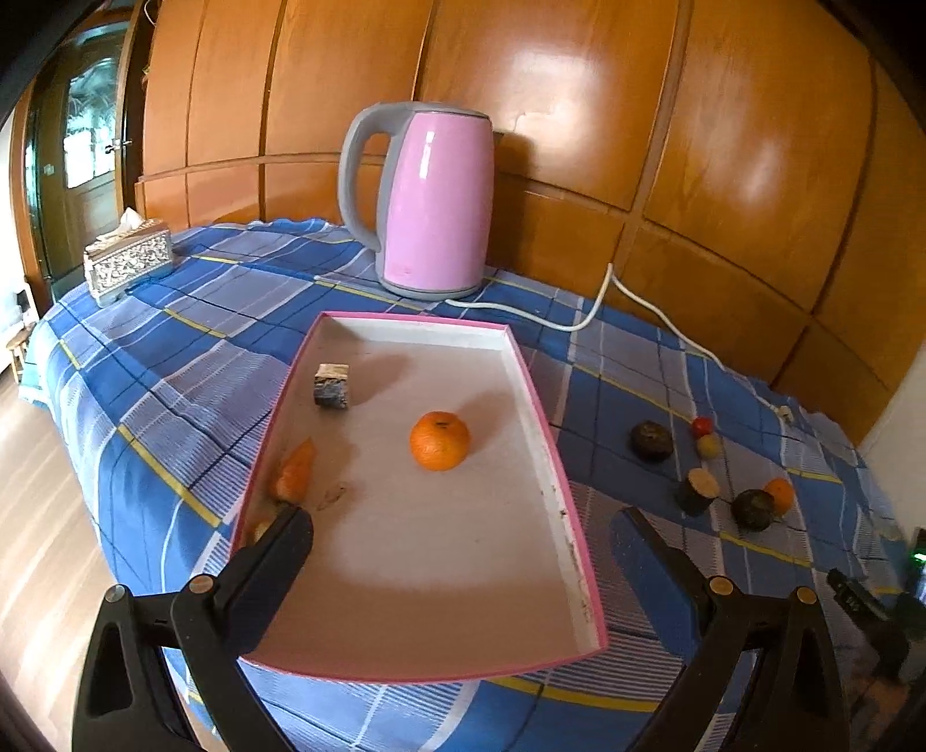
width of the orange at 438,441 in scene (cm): 3.9
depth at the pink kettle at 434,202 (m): 0.350
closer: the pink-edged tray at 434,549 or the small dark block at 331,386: pink-edged tray
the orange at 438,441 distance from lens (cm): 21.6
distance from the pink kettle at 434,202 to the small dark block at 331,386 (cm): 24.4
